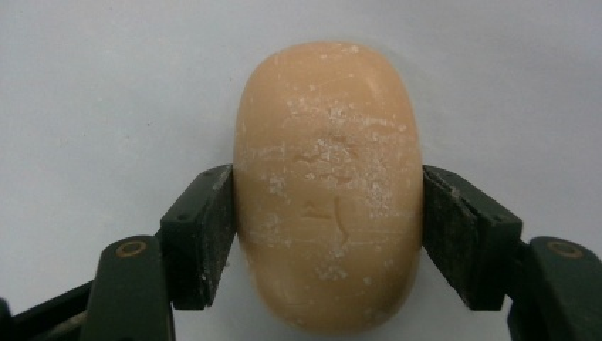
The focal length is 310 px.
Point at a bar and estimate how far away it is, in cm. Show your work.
Pixel: (330, 185)
Endpoints: (236, 187), (422, 187)
Size in the image = 422 - 236 = 186 px
Real size ~ 4.8 cm
Distance = focal length * real size / size in the image = 310 * 4.8 / 186 = 8.0 cm
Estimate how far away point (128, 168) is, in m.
0.117
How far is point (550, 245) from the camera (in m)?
0.063
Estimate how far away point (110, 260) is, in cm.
6.0
